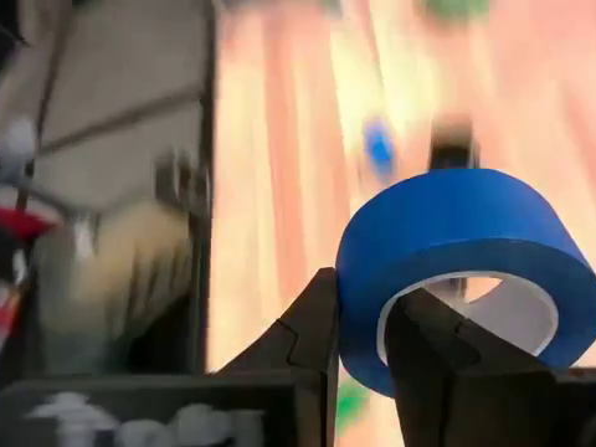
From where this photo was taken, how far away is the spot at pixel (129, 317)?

66.7 cm, roughly.

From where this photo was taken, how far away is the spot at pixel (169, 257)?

65.1 cm, roughly.

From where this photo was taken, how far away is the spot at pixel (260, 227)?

38.0 cm, roughly.

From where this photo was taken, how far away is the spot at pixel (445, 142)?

32.5 cm, roughly.

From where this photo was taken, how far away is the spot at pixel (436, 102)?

34.5 cm, roughly.

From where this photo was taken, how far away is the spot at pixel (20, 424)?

3.8 cm, roughly.

